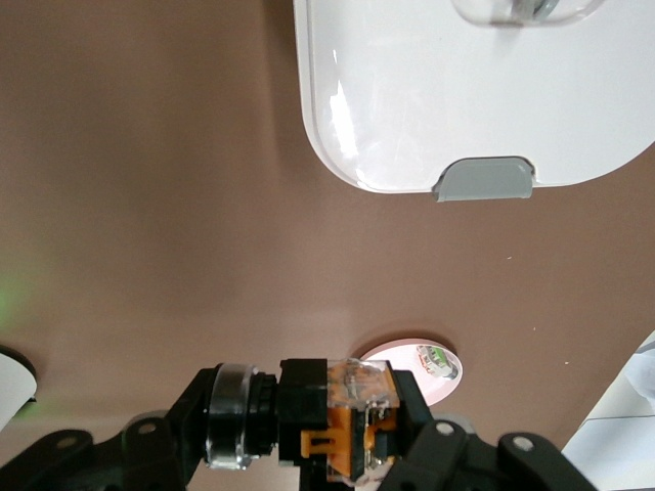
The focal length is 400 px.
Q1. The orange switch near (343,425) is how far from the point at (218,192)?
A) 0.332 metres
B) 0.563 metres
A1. A

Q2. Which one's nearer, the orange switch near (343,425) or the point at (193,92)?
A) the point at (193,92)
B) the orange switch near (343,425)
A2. B

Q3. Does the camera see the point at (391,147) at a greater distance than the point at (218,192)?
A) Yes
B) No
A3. B

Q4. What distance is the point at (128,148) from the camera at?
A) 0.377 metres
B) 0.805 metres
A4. A

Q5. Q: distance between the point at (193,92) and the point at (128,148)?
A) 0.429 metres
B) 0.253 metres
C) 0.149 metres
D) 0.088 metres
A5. D

